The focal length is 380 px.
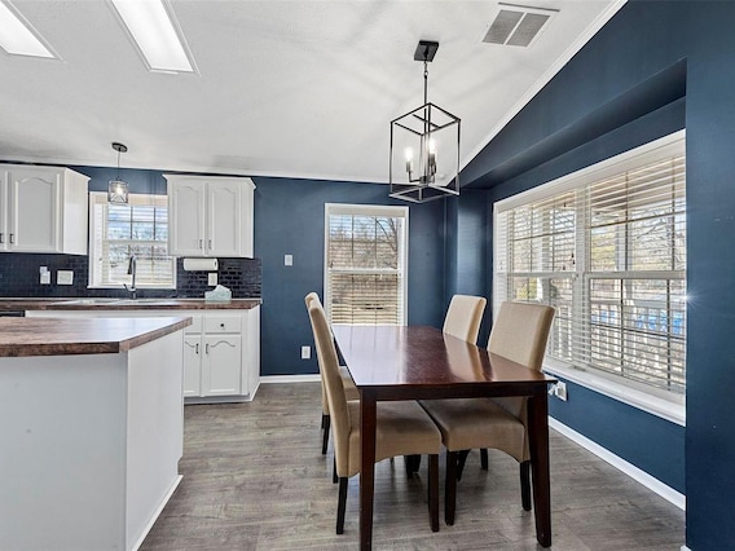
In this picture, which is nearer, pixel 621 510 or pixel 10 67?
pixel 621 510

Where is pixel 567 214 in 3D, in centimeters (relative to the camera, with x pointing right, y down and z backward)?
(153, -47, -298)

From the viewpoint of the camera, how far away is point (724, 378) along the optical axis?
4.90 feet

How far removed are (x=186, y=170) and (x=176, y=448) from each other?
2.80 metres

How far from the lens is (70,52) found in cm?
231

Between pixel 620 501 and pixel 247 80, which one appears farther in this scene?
pixel 247 80

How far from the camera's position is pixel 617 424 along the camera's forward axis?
2.39 metres

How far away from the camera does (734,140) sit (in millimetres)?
1471

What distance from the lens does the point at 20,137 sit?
324cm

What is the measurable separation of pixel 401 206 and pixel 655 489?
3.14 m

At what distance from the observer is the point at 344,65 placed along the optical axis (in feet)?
8.10

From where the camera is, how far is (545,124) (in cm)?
263

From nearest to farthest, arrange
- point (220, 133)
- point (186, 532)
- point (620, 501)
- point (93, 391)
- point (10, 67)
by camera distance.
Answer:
point (93, 391), point (186, 532), point (620, 501), point (10, 67), point (220, 133)

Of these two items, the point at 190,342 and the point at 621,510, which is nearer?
the point at 621,510

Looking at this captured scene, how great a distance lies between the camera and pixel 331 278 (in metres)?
4.20

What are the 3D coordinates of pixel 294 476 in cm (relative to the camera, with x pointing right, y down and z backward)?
(-42, 114, -216)

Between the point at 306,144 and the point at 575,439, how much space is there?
3178 mm

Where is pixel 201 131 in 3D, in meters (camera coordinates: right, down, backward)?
(-1.42, -1.23, -3.21)

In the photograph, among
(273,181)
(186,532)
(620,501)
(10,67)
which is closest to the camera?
(186,532)

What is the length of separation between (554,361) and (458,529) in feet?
5.86

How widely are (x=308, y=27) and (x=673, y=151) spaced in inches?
83.3

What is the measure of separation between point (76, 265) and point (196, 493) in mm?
2867

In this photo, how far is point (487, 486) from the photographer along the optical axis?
2112 mm
